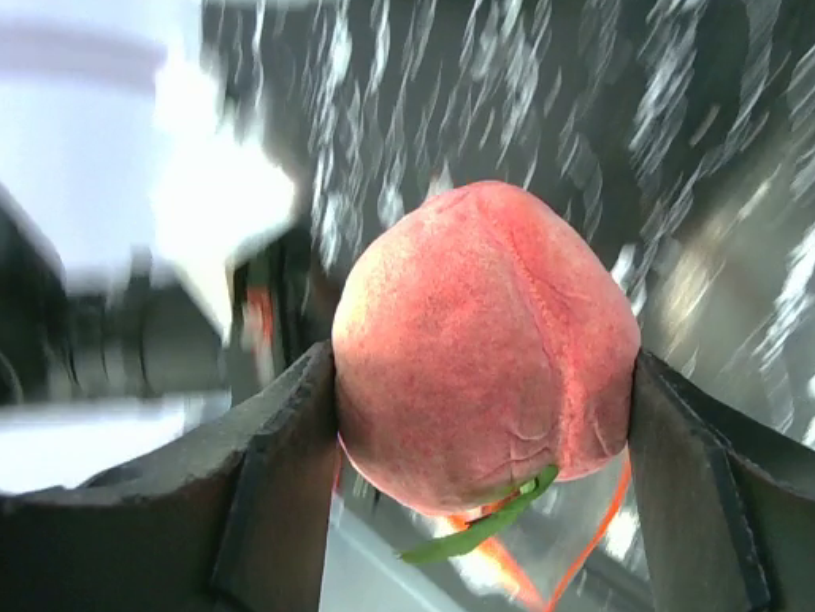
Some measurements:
Q: For my lab report, what is the width of the pink peach? In mm, please.
A: 63
Q: The pink peach is how far from the camera? In mm, please.
A: 117
